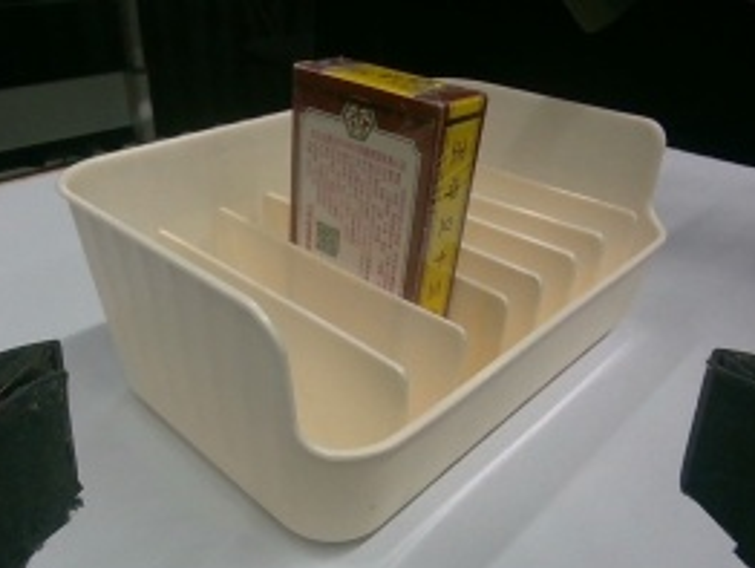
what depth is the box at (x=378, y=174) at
approx. 0.200 m

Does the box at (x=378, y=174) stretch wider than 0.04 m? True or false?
true

